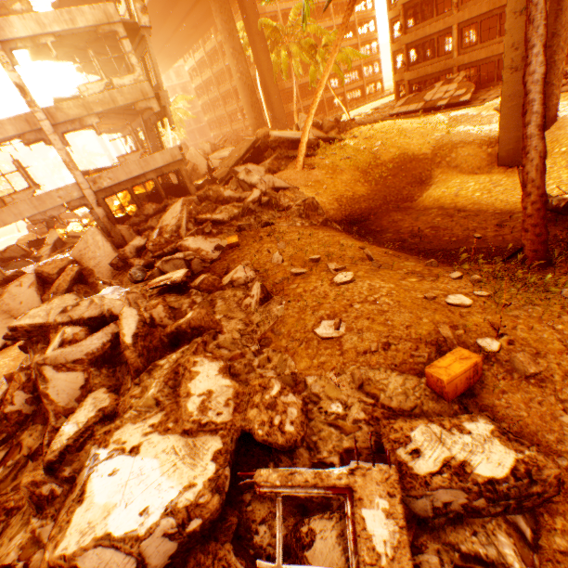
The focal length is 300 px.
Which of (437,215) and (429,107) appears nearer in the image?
(437,215)

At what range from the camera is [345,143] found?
19912 millimetres

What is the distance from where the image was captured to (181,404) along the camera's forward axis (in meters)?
4.48

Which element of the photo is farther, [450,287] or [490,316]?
[450,287]

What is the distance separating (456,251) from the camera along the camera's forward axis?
31.8 feet

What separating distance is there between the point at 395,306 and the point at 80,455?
218 inches

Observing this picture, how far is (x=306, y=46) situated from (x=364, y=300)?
31542 mm

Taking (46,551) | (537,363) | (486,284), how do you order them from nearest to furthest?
(46,551)
(537,363)
(486,284)

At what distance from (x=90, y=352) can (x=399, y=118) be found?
30.8 meters

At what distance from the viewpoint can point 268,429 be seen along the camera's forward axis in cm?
402

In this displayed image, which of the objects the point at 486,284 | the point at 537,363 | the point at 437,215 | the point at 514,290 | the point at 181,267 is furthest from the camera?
the point at 437,215

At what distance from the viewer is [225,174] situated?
58.3 ft

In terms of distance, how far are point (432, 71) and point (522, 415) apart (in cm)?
3416

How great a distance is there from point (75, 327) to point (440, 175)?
18842 mm

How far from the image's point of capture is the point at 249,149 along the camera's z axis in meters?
17.9

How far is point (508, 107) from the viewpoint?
14.2 m

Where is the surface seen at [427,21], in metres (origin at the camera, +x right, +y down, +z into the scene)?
(12.80, -23.38, 26.33)

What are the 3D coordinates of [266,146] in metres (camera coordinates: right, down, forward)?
(-1.20, -9.67, 20.81)

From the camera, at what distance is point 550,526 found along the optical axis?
3021 mm

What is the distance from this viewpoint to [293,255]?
28.3ft

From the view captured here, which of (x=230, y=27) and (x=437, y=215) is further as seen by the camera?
(x=230, y=27)

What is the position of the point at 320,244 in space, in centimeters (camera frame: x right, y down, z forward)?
(116, -124, 932)

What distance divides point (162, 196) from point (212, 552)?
53.9 feet
